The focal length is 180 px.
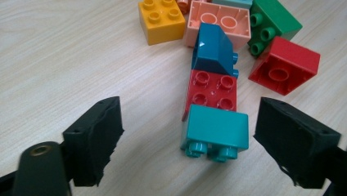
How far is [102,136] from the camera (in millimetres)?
71

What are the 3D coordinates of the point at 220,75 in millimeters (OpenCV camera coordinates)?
(32, -16, 122)

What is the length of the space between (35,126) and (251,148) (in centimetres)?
14.6

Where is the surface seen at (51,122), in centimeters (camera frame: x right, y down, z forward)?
(-8.3, 1.7, 12.0)

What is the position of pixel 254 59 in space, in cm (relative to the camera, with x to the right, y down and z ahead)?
(7.1, -3.4, 15.4)

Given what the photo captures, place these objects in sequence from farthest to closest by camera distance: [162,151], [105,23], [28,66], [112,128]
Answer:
[105,23]
[28,66]
[162,151]
[112,128]

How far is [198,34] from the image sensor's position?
12.6 cm

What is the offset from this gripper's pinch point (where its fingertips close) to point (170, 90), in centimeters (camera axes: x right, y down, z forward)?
(-1.2, -1.3, 2.2)

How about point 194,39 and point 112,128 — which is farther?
point 194,39

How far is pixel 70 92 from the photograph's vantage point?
130mm

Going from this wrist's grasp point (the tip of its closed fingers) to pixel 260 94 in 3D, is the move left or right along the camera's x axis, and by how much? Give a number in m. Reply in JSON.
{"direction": "right", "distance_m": 0.058}

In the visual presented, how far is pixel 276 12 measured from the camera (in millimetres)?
134

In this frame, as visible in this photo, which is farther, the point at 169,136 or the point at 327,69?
the point at 327,69

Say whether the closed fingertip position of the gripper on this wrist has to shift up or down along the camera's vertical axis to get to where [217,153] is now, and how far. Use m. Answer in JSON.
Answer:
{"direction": "down", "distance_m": 0.024}

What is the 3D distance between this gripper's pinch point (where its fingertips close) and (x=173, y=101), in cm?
2.1

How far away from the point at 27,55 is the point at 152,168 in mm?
134

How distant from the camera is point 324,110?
0.448 ft

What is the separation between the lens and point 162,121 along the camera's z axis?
12.4 cm

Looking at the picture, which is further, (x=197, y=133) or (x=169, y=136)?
(x=169, y=136)

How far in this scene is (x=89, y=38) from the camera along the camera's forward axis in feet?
0.50

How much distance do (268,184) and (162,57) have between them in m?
0.12

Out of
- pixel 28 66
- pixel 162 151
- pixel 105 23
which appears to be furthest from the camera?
pixel 105 23

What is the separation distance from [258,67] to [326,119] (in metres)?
0.07

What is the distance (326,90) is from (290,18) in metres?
0.07

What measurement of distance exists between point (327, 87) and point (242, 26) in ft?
0.29

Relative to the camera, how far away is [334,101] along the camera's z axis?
14.1cm

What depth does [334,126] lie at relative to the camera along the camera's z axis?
131mm
